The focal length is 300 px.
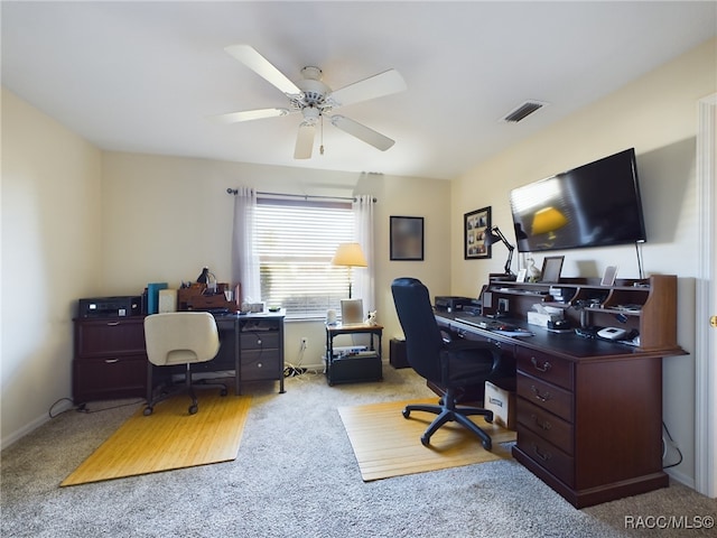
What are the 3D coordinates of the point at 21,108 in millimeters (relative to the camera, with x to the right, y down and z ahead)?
(-2449, -1170, 2207)

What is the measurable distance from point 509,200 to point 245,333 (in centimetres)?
297

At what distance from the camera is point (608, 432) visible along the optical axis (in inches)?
62.5

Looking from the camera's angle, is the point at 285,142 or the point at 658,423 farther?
the point at 285,142

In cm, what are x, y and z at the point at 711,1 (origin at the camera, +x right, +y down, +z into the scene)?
(163, -123, 140)

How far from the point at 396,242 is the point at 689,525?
318 centimetres

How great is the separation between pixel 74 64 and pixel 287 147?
1.59 metres

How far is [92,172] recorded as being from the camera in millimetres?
3045

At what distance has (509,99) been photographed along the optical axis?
2.20 metres

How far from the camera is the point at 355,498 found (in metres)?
1.62

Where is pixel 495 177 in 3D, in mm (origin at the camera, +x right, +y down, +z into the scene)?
(1490, -991, 3293)

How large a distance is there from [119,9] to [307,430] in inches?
107

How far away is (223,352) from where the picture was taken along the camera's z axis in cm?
328

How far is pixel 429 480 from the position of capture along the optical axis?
176 centimetres

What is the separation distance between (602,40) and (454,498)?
2.57m

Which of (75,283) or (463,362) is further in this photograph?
(75,283)

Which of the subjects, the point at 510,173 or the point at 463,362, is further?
the point at 510,173

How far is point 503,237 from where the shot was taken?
3125 millimetres

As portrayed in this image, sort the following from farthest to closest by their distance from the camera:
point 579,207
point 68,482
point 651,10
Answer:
point 579,207, point 68,482, point 651,10

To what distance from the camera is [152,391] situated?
2852 millimetres

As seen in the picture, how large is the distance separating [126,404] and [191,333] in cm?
101

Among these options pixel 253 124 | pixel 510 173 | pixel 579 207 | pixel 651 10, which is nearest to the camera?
pixel 651 10

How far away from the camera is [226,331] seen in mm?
3184
